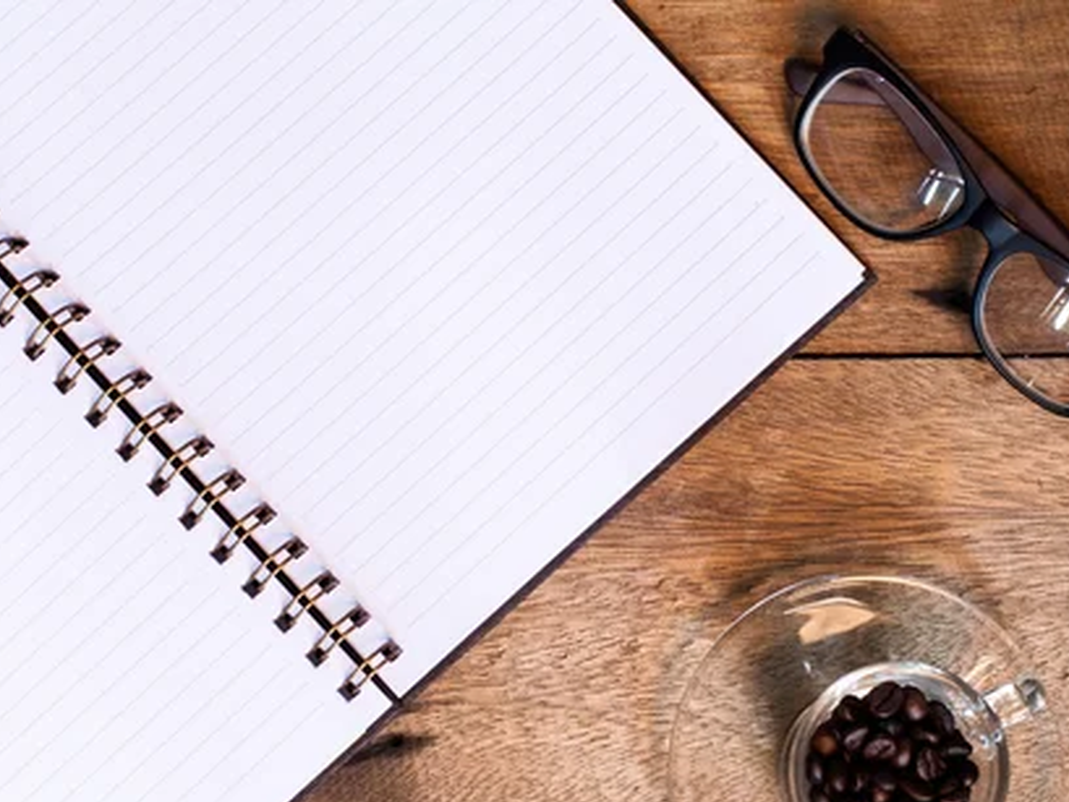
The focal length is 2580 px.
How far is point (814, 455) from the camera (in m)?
0.744
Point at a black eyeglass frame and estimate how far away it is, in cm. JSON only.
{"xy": [991, 223], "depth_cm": 73.1}
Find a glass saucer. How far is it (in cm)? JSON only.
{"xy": [769, 751], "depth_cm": 74.6}
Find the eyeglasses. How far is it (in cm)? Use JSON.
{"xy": [970, 186], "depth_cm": 72.9}
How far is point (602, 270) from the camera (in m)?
0.718
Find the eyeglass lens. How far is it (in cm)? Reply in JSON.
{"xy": [882, 155], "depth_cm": 74.3}
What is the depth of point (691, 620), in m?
0.746
